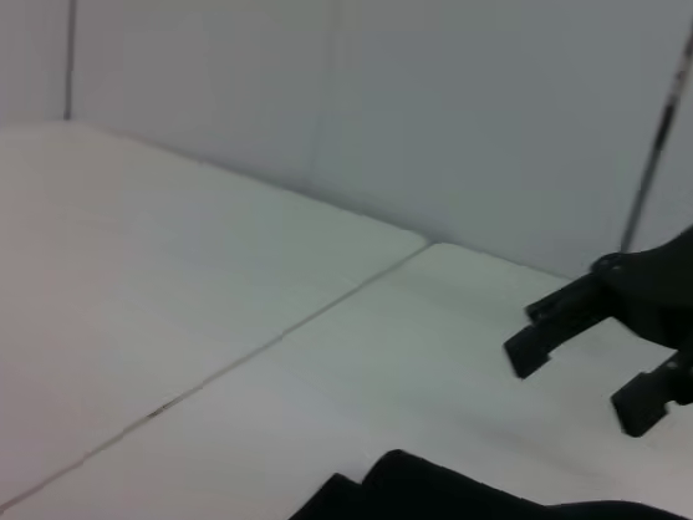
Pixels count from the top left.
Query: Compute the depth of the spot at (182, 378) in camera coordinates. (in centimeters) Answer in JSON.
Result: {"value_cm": 51.1}
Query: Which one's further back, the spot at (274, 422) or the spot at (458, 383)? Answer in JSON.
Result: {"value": "spot at (458, 383)"}
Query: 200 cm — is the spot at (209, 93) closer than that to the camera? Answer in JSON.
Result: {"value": true}
